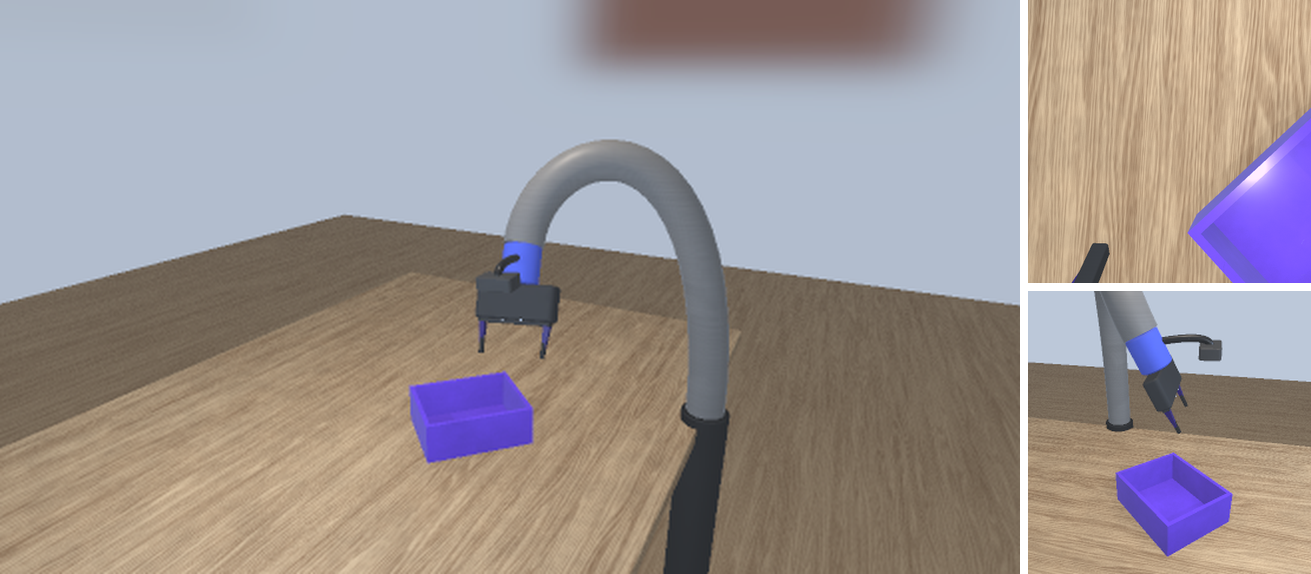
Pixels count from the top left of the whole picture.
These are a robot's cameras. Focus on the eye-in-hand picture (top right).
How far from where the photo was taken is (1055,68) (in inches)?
13.43

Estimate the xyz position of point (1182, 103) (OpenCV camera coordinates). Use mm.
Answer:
(15, -41, 309)

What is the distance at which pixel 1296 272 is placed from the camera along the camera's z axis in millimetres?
276

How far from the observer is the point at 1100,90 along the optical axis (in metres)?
0.329

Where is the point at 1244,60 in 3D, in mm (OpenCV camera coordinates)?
(80, -86, 297)

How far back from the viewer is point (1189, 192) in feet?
0.998

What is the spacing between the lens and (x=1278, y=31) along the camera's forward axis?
11.43 inches

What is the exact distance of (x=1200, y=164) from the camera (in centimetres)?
30.3

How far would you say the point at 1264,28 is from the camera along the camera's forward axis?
29.4cm

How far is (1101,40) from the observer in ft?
1.085

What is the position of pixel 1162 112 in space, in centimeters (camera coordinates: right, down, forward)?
(-0.7, -3.2, 31.3)

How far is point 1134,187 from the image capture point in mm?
317

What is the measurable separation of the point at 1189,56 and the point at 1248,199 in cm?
16.6

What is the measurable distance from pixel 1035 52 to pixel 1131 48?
114 millimetres

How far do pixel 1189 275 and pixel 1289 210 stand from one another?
127mm
